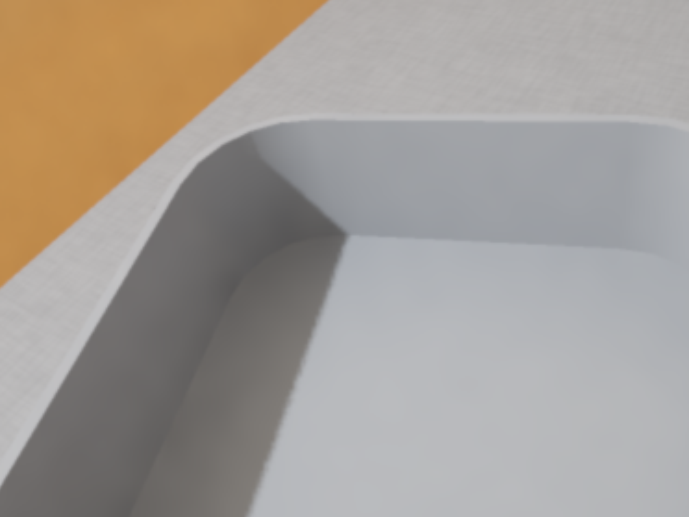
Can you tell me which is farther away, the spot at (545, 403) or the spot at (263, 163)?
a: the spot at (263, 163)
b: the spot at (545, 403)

a: the spot at (263, 163)

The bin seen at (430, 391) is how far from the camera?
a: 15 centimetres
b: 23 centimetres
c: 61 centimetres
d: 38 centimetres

d: 38 centimetres

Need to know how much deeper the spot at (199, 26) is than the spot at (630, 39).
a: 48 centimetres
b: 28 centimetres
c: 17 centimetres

b: 28 centimetres

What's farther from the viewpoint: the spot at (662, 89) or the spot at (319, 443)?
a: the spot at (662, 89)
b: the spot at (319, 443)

a: the spot at (662, 89)

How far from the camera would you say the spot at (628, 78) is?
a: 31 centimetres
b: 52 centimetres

b: 52 centimetres

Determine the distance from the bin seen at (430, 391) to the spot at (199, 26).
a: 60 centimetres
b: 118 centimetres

a: 60 centimetres

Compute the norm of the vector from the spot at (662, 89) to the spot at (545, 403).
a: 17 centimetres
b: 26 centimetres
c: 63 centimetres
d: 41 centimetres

b: 26 centimetres

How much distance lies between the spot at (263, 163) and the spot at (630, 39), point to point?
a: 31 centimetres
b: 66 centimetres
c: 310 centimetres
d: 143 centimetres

a: 31 centimetres

